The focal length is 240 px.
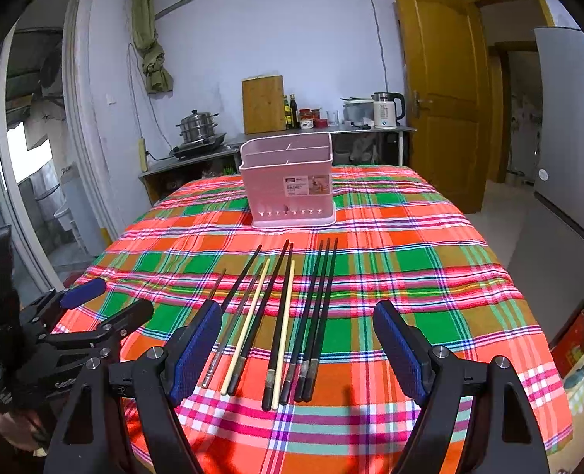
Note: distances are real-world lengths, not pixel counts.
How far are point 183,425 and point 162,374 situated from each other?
0.139 m

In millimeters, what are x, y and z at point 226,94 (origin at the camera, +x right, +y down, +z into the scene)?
(-513, -1111, 1554)

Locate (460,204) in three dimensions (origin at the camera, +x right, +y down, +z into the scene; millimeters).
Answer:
(1439, -289, 1646)

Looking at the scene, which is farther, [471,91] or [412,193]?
[471,91]

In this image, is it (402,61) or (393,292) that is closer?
(393,292)

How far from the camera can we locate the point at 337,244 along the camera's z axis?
338 millimetres

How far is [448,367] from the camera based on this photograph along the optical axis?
6.0cm

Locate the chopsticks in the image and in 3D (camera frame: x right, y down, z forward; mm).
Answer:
(286,323), at (-6, 87, 229)

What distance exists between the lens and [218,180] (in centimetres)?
72.6

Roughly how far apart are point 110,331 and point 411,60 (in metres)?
1.817

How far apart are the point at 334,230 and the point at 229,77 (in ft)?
5.711

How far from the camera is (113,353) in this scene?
0.095 metres

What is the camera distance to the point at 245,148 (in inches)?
15.33

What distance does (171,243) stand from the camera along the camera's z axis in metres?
0.404

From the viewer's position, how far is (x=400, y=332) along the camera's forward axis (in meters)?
0.085

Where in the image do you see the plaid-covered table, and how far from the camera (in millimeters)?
(432, 276), 247 millimeters

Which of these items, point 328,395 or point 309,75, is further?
point 309,75

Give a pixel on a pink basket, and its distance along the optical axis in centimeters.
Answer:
(287, 184), 36.4 centimeters

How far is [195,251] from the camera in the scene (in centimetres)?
37.0

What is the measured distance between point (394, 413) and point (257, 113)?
1845mm
